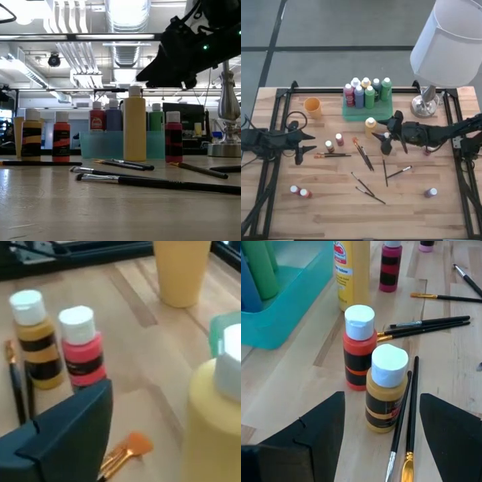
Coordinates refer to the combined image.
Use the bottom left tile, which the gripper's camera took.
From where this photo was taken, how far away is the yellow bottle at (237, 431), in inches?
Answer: 4.9in
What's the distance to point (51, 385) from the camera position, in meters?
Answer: 0.332m
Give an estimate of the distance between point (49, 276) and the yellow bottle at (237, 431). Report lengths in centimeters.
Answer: 45.6cm
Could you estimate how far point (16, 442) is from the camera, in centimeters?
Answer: 6.8cm
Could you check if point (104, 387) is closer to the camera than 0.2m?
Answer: yep
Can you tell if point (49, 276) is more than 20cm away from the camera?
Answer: yep
